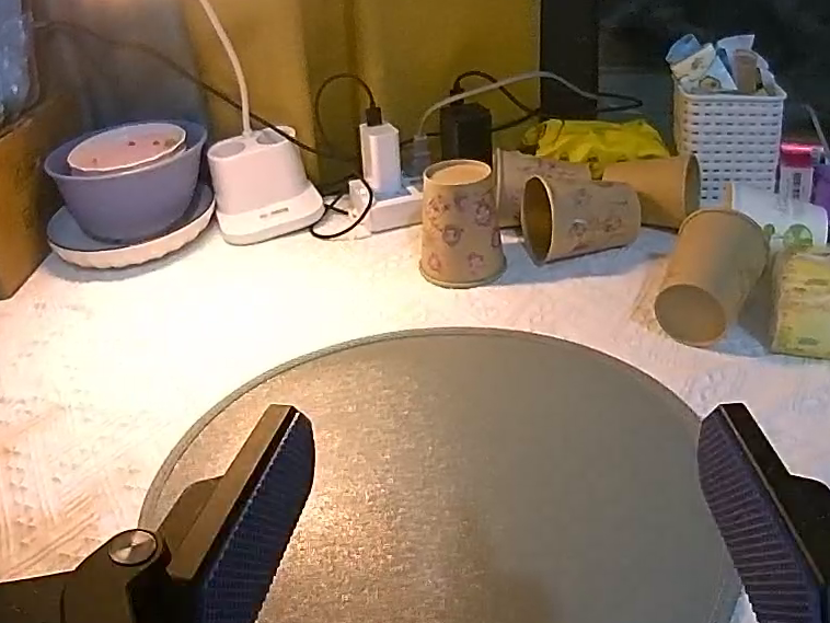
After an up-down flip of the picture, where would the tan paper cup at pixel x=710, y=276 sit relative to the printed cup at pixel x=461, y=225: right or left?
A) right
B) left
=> A
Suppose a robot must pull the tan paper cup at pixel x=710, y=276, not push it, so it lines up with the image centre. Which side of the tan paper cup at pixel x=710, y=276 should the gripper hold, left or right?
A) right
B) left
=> B
